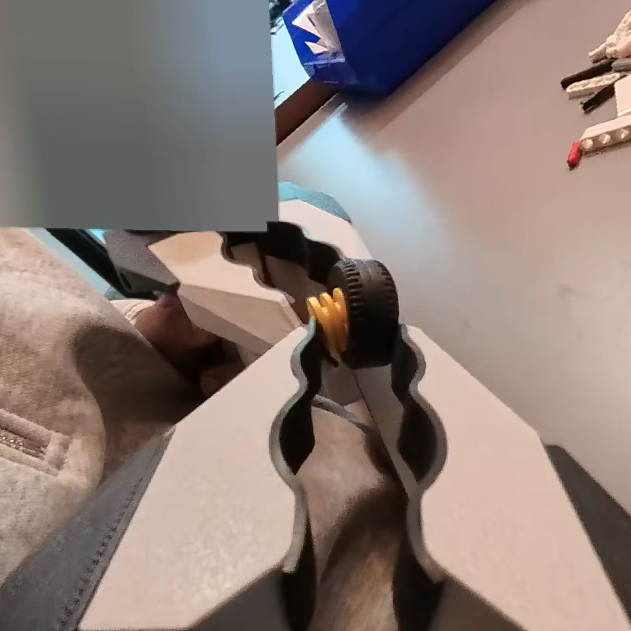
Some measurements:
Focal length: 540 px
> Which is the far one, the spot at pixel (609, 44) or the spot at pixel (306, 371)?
The spot at pixel (609, 44).
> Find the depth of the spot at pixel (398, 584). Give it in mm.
~155 mm.
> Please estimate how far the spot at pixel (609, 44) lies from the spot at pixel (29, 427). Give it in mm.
~339 mm.
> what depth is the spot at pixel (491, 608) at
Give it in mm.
~61 mm.
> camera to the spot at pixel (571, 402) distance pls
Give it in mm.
~161 mm.
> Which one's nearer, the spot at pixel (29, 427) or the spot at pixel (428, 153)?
The spot at pixel (29, 427).
